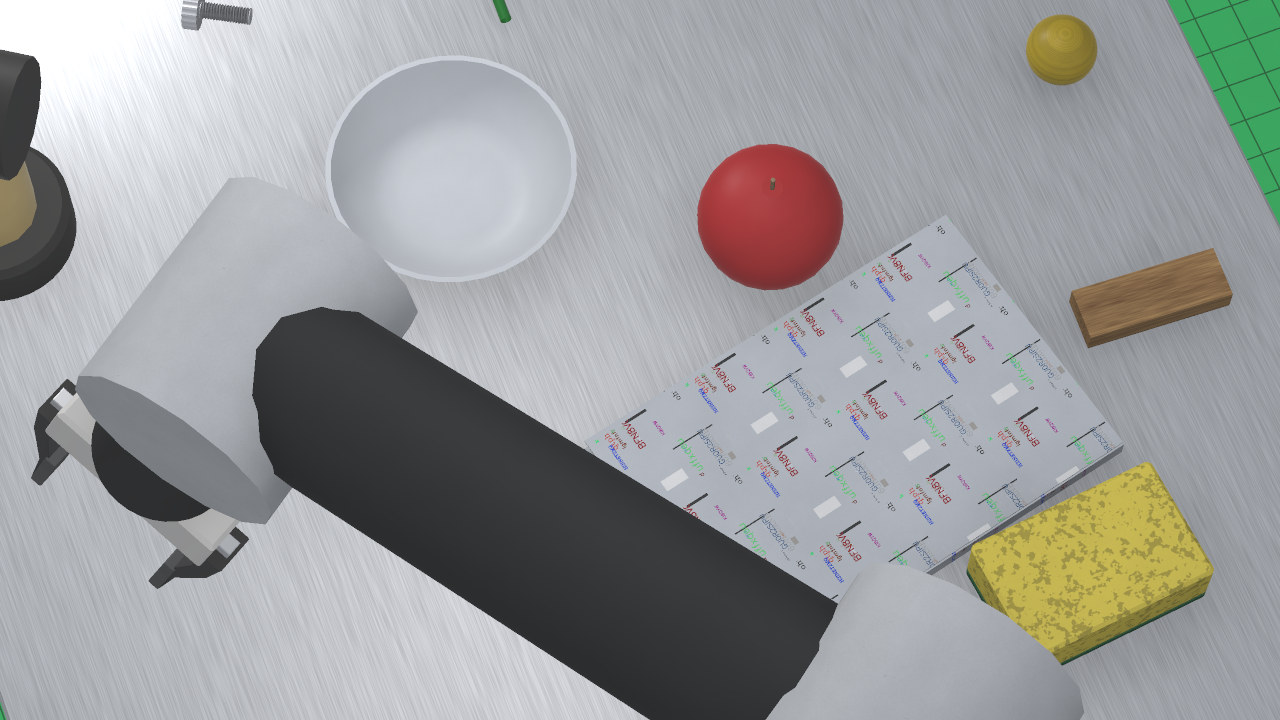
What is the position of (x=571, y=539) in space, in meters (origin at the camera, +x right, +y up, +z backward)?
(-0.028, -0.074, -1.654)

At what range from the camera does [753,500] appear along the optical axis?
2.152 metres

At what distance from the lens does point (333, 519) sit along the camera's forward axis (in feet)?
7.088

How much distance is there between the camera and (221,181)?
88.14 inches

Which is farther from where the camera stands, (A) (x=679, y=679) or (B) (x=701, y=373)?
(B) (x=701, y=373)

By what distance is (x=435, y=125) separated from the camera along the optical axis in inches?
88.41

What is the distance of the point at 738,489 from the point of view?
84.83 inches

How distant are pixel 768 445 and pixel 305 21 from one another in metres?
0.369

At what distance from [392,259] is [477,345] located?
0.066m

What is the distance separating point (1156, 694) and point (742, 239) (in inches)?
12.85

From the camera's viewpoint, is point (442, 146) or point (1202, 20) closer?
point (442, 146)

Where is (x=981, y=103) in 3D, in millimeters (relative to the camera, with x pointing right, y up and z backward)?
(192, 144, -2259)

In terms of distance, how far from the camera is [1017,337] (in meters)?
2.190

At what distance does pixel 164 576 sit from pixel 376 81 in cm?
34.9

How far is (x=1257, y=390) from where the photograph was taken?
219.1 centimetres

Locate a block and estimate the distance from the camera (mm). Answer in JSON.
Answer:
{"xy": [1150, 298], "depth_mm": 2196}

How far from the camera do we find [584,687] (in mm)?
2124

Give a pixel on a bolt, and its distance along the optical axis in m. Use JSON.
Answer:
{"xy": [213, 12], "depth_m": 2.263}

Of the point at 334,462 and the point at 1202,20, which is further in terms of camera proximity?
the point at 1202,20
